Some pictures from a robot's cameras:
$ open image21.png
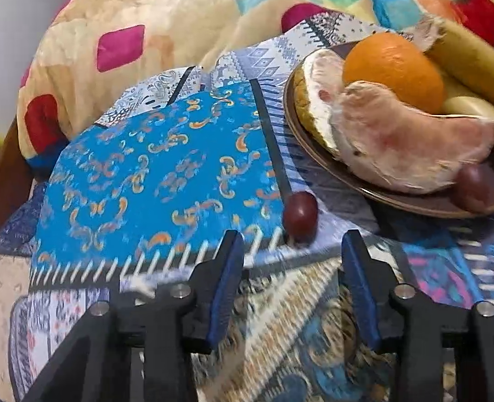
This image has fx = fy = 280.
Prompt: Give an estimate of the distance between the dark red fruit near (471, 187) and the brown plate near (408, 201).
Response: about 3.5 centimetres

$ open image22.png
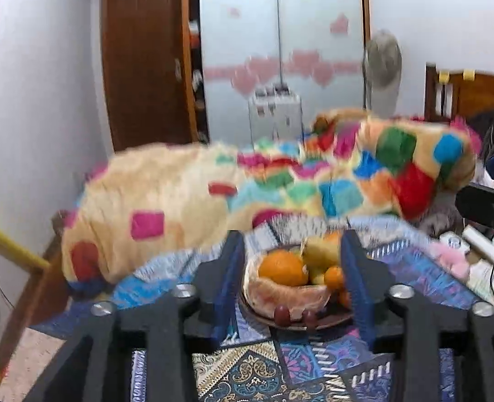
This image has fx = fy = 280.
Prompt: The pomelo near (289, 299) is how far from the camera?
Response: about 32.6 centimetres

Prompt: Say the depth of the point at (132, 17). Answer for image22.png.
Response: about 213.0 centimetres

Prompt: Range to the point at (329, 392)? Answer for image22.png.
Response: about 23.5 centimetres

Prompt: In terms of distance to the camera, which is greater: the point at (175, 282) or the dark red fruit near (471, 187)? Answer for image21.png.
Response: the point at (175, 282)

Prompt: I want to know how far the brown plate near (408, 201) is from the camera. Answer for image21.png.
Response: about 12.0 centimetres

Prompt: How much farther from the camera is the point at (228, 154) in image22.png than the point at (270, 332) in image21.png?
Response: 95.1 centimetres

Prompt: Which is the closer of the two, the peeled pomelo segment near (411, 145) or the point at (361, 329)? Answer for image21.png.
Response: the point at (361, 329)

